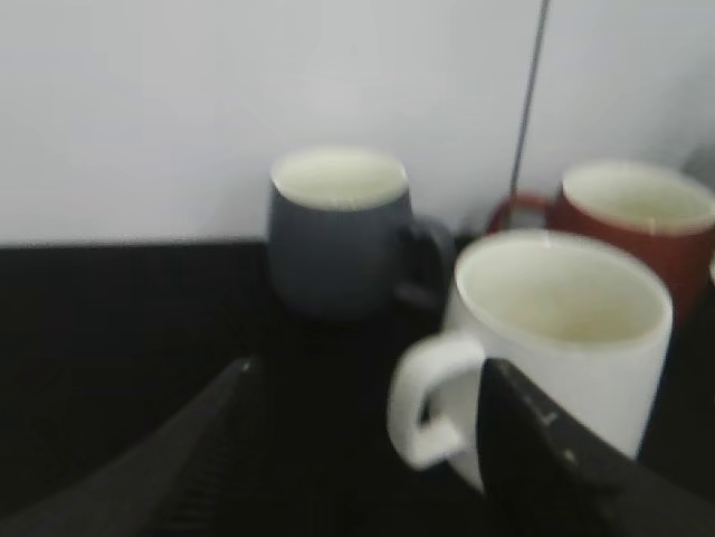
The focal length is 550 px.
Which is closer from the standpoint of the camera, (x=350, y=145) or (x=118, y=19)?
(x=118, y=19)

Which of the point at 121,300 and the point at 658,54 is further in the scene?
the point at 658,54

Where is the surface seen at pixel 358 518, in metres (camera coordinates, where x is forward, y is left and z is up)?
(0.198, 0.000, -0.096)

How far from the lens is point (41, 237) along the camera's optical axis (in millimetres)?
396

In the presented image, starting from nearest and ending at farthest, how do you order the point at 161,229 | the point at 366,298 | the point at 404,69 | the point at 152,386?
the point at 152,386 < the point at 366,298 < the point at 404,69 < the point at 161,229

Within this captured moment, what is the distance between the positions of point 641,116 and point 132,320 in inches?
13.76

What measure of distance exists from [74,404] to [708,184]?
1.424 feet

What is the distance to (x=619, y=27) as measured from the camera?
34.6 cm

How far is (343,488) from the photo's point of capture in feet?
0.68

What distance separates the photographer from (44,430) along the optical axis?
0.23 m

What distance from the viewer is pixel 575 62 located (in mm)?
356

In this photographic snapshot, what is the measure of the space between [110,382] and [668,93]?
38.1 centimetres

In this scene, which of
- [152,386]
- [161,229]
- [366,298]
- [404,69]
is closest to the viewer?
[152,386]

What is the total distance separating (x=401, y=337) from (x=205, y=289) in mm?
114

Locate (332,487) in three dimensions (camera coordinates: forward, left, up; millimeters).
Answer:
(207, 9, -89)

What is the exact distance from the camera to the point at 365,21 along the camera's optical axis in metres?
0.33

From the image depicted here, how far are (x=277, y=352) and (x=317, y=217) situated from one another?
0.07m

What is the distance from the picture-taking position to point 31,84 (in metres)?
0.34

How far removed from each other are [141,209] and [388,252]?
0.19 metres

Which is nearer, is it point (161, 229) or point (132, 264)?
point (132, 264)

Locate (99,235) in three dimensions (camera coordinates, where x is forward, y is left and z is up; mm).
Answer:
(398, 185, 10)

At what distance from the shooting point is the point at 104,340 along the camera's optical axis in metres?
0.27

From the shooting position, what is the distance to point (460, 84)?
0.36m
